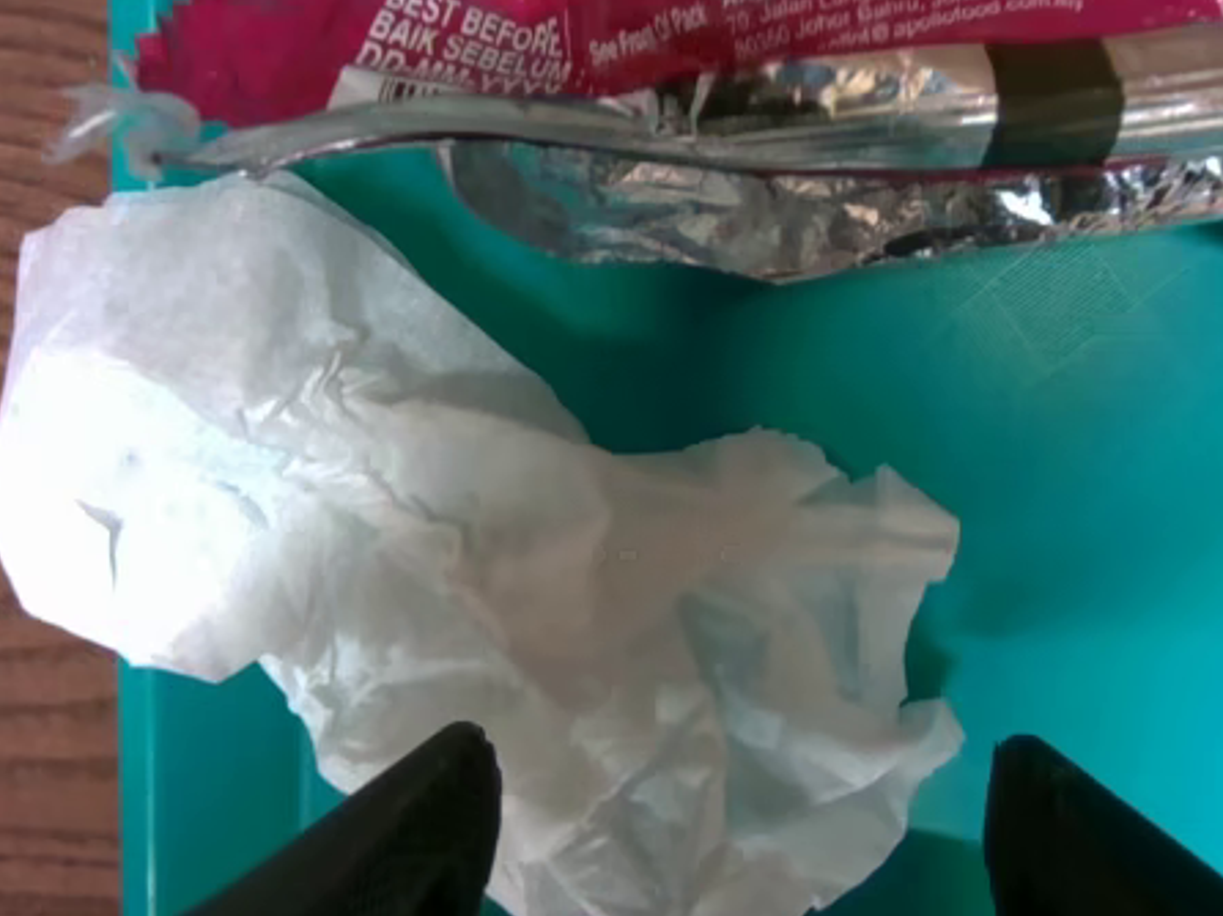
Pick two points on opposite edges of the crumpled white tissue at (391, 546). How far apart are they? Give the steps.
Physical span ≈ 10.4 cm
Opposite edges: (8, 359), (910, 800)
Apparent span = √((910 − 8)² + (800 − 359)²) = 1004 px
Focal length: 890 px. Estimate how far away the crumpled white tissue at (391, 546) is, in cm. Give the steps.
Depth = focal length × physical span ÷ apparent span = 890 × 10.4 ÷ 1004 = 9.2 cm
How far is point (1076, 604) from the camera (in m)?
0.114
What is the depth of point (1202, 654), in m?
0.114
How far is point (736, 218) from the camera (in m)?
0.084
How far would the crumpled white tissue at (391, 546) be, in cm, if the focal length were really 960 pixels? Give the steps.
Depth = focal length × physical span ÷ apparent span = 960 × 10.4 ÷ 1004 = 9.9 cm
